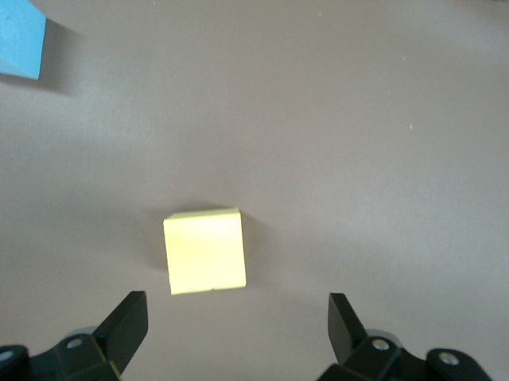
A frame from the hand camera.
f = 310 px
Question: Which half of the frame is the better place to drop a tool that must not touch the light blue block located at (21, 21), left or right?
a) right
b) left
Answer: a

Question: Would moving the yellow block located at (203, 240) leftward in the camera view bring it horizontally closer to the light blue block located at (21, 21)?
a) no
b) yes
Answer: b

